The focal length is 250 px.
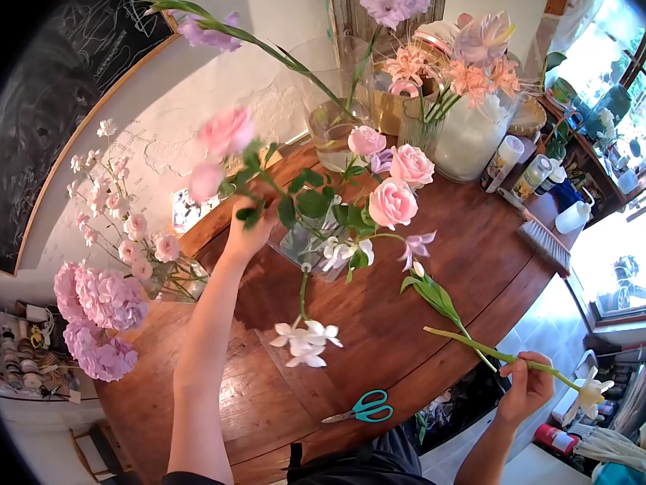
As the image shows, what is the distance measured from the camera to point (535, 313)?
108.4 centimetres

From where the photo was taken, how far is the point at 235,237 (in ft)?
1.090

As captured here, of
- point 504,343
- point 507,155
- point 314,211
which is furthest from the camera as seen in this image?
point 504,343

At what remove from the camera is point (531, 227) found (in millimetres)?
563

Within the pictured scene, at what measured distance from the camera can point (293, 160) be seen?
84.3 cm

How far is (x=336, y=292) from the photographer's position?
0.662 meters

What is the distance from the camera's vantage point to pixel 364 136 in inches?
12.96

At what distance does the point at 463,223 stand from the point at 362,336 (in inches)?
17.46

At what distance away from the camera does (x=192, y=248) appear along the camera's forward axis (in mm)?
824

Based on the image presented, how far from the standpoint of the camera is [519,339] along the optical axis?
1.072m

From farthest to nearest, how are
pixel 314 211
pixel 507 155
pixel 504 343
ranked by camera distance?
pixel 504 343, pixel 507 155, pixel 314 211

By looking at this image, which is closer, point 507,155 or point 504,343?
point 507,155

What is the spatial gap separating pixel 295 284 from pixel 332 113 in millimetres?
563

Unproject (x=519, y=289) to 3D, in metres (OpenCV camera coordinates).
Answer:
(0.573, 0.133, 0.550)

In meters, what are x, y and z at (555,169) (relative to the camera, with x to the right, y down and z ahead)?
(0.717, -0.246, 0.493)

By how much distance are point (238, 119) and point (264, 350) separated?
63.1 cm

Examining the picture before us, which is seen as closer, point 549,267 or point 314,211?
point 314,211

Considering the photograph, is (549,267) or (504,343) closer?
(549,267)

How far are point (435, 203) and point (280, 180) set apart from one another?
0.507 m

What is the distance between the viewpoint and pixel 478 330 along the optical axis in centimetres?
53.5

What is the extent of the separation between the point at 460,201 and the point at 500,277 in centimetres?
26.3

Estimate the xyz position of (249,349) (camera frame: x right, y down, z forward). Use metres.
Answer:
(-0.221, 0.310, 0.664)

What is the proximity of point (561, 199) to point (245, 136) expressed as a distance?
101.9cm
